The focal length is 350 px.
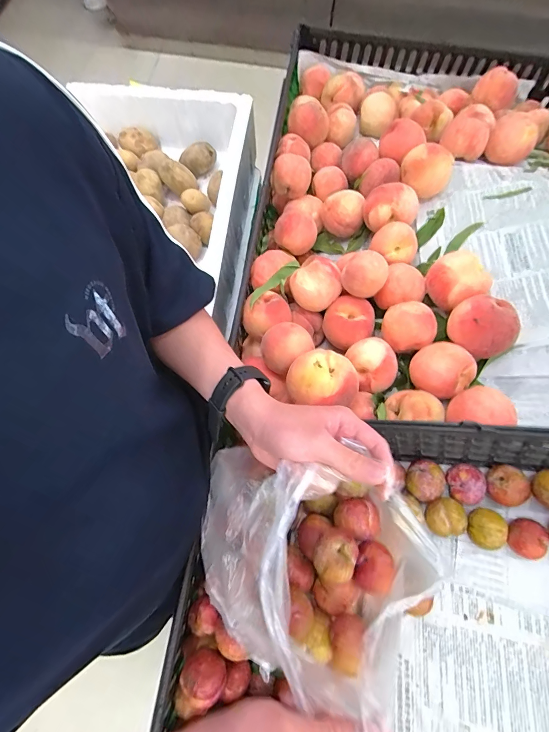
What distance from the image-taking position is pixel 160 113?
861 millimetres

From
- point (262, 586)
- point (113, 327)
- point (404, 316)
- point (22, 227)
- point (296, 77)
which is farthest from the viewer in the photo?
point (296, 77)

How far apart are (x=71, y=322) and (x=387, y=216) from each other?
1.627 ft

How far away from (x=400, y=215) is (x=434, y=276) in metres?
0.124

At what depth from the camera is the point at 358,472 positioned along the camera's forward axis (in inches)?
10.64

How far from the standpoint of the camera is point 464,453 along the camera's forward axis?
0.390m

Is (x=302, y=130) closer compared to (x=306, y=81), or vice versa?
(x=302, y=130)

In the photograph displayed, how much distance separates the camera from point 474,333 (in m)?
0.422

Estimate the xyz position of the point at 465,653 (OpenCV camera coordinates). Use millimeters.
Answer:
(203, 305, 368)

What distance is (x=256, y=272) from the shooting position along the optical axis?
523 millimetres

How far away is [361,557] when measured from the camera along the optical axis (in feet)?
1.104

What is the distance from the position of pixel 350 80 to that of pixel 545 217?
0.471 meters

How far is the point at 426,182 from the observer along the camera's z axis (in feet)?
1.797

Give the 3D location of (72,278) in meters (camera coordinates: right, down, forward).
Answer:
(-0.115, -0.049, 0.196)

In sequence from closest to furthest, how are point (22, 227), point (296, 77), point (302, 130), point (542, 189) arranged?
point (22, 227)
point (542, 189)
point (302, 130)
point (296, 77)

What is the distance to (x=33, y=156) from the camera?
17.7 cm

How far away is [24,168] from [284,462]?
0.252 meters

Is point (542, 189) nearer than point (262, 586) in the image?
No

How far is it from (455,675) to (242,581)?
0.874ft

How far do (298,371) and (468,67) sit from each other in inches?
34.39

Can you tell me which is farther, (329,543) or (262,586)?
(329,543)

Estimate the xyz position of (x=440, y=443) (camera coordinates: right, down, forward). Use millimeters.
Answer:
(182, 85, 380)

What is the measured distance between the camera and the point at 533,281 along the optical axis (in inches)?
18.62
